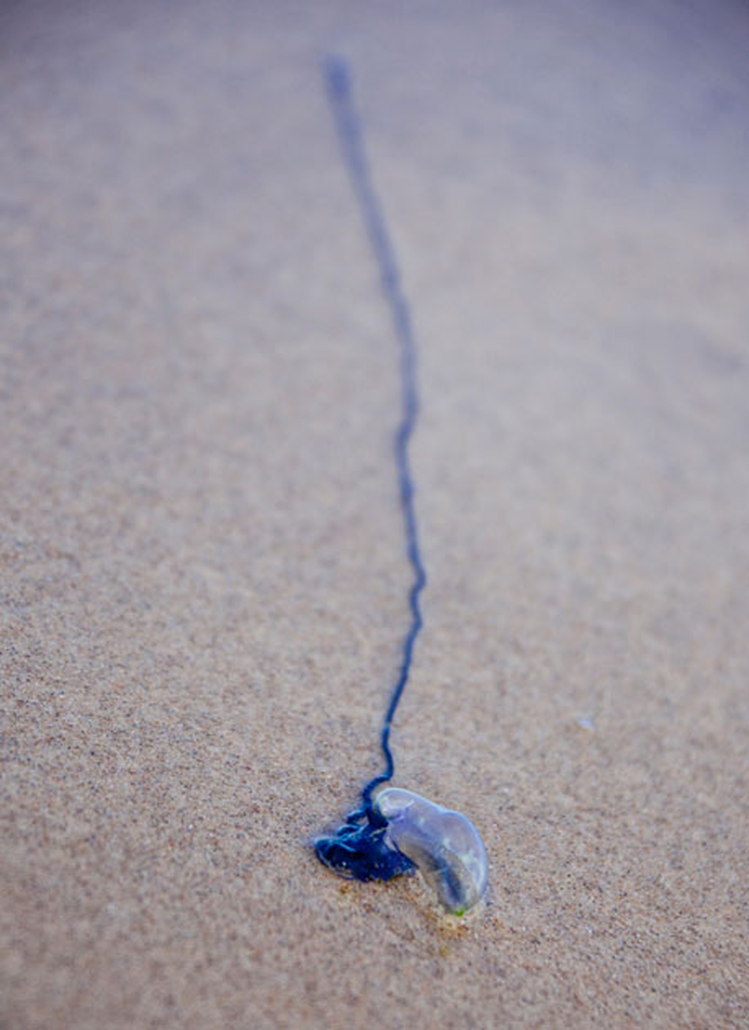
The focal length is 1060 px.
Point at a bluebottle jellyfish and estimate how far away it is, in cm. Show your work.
Pixel: (399, 810)
Endpoints: (334, 58), (445, 908)
Span in pixels = √((445 - 334)² + (908 - 58)²) = 857 px
Actual span ≈ 28.0 cm
Distance from the camera = focal length · actual span / span in pixels = 1060 · 28.0 / 857 = 34.6 cm
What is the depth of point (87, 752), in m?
0.356
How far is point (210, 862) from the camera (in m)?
0.337
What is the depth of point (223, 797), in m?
0.357
